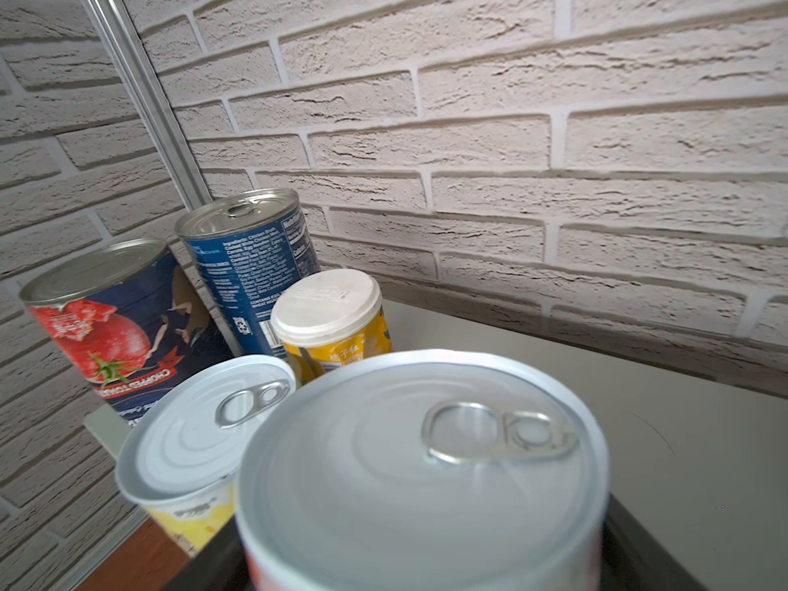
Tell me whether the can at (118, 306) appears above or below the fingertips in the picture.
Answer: above
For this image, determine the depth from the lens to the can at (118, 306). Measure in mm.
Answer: 186 mm
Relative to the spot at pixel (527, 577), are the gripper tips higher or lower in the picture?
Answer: higher
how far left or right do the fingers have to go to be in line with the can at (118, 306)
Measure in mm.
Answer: 172 mm left
